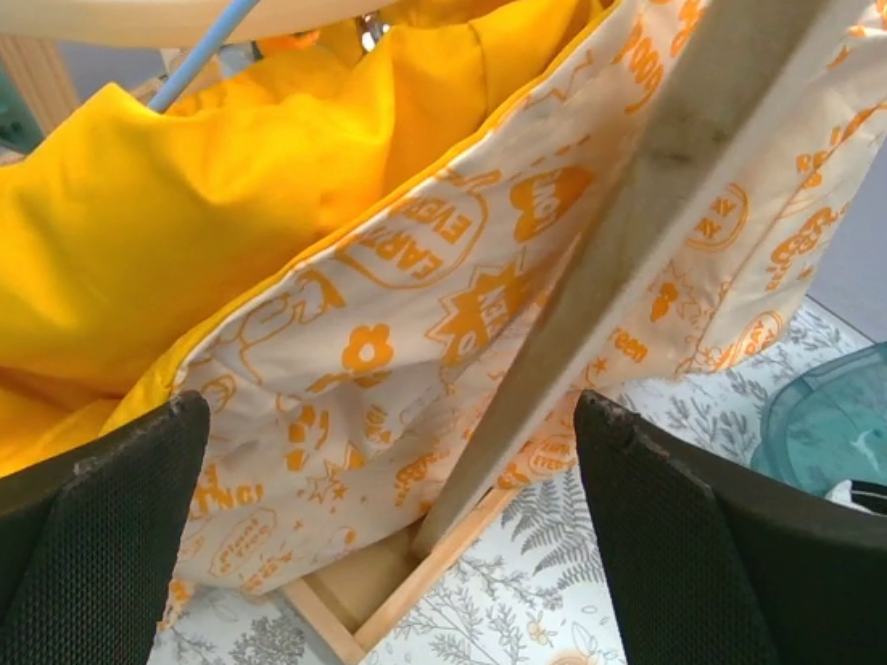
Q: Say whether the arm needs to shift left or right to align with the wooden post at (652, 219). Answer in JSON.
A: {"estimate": "right"}
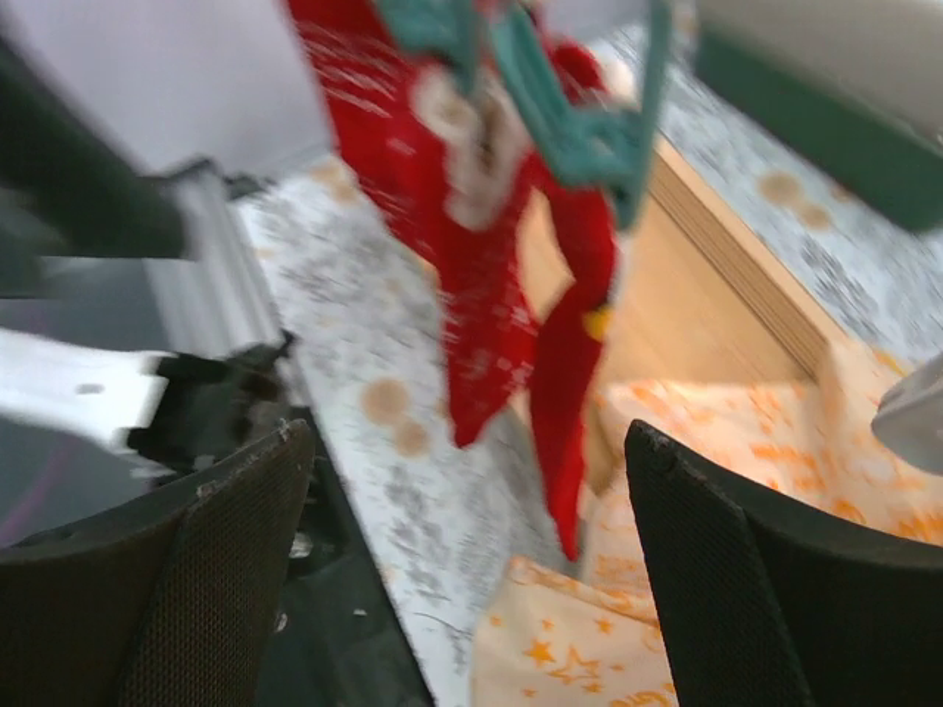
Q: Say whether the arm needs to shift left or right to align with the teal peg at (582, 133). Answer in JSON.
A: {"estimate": "right"}
